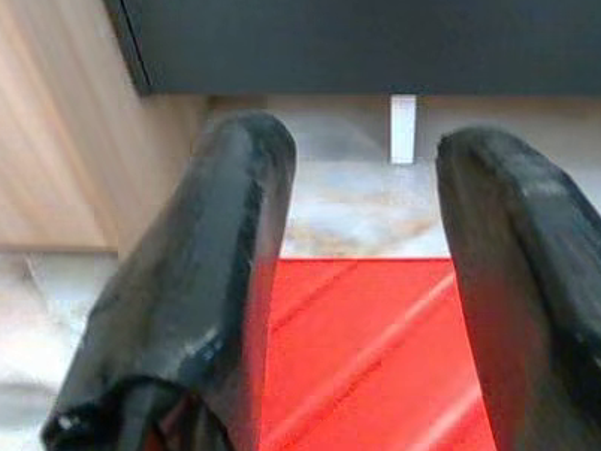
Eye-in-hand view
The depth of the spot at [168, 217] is 0.070 m.
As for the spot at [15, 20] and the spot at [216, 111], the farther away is the spot at [216, 111].
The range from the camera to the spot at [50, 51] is 0.624 m.
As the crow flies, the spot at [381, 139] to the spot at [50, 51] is 0.589 m.
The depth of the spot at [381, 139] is 1.055 m.
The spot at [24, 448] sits 0.763 m from the camera.
